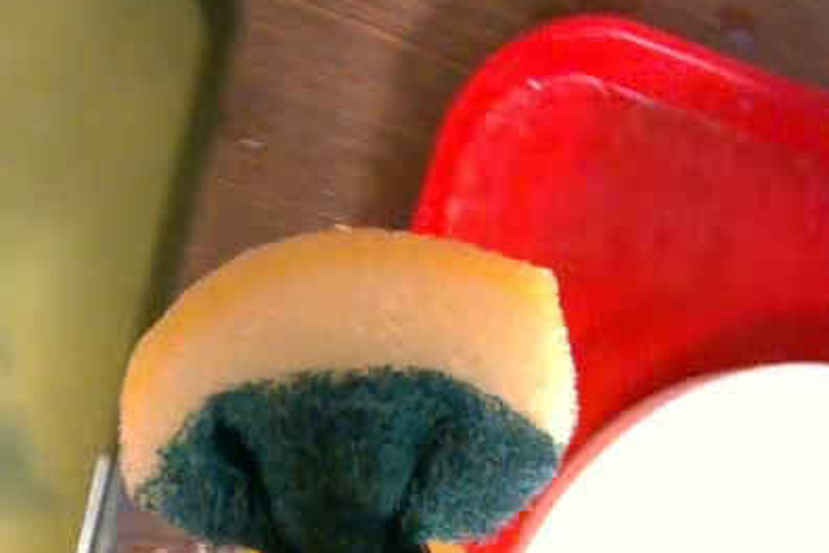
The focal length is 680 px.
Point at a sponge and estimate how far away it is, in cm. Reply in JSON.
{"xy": [348, 399], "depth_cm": 6.9}
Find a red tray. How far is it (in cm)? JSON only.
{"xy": [758, 225], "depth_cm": 22.8}
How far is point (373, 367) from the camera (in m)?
0.069
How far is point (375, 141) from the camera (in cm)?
20.2
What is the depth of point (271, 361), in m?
0.070
